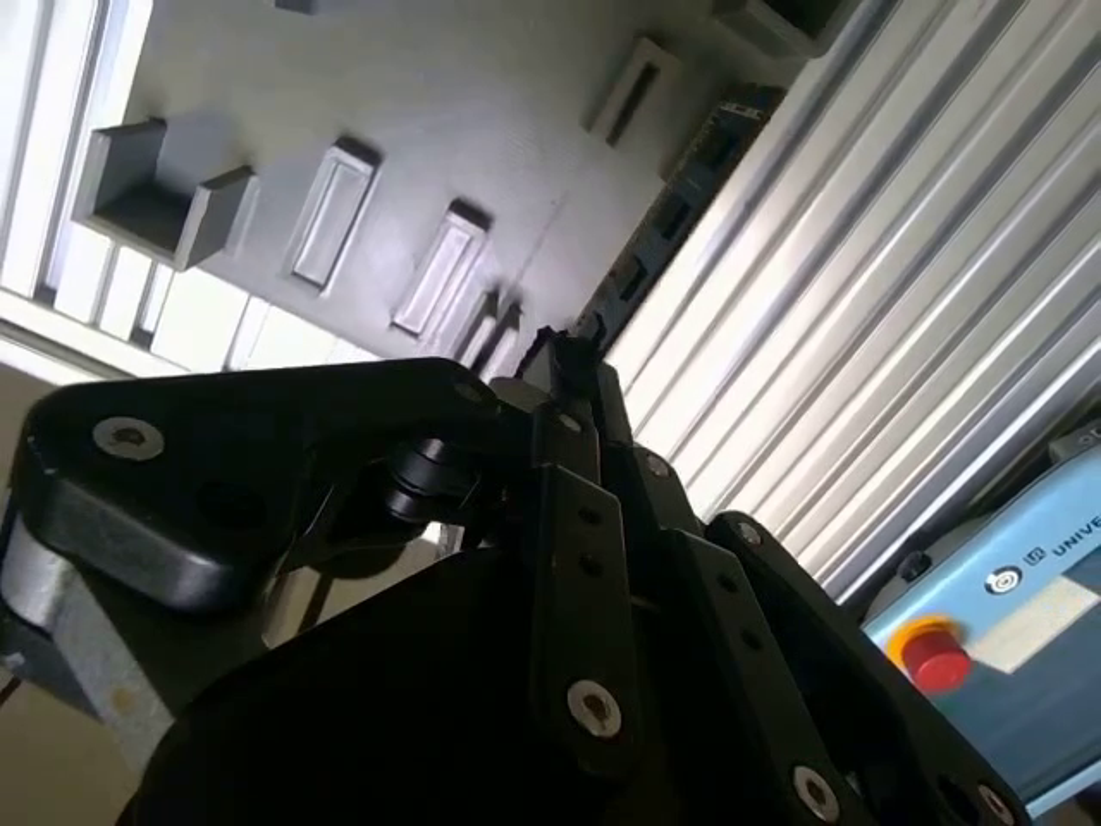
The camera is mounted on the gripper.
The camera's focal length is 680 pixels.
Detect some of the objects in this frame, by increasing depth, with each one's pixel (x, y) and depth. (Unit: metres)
1. gray rectangular block: [651, 71]; 0.229 m
2. gray open box: [121, 195]; 0.239 m
3. gray rectangular block: [334, 207]; 0.256 m
4. gray rectangular block: [441, 277]; 0.270 m

